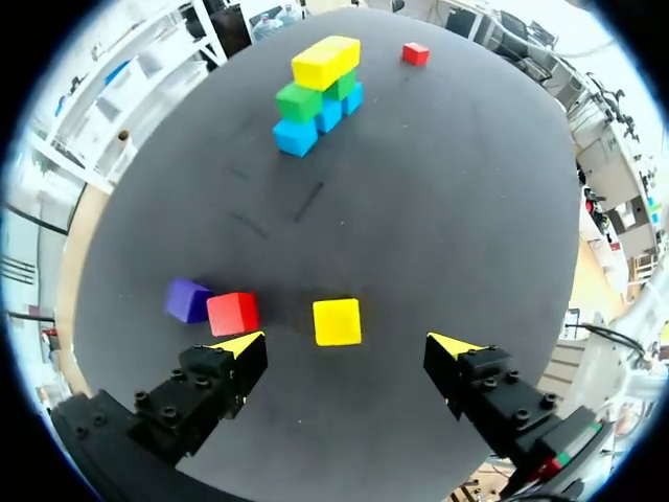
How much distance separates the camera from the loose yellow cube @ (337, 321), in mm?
approximately 140 mm
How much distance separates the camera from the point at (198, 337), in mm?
approximately 164 mm
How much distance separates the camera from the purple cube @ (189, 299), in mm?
approximately 143 mm
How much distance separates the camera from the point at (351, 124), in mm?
approximately 207 mm
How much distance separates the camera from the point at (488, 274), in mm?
approximately 174 mm
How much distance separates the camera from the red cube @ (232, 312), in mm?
approximately 142 mm
